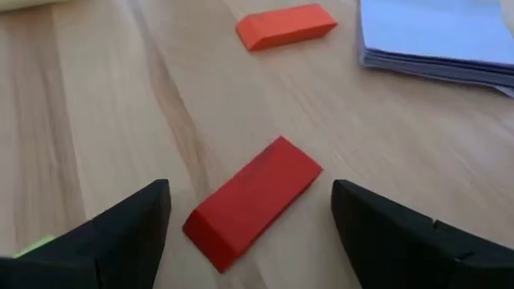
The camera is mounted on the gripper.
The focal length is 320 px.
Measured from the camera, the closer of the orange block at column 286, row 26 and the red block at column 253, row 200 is the red block.
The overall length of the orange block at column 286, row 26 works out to 5.1 cm.
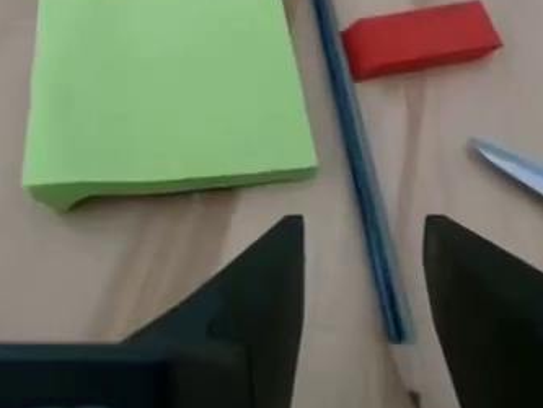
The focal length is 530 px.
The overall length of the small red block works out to 5.0 cm.
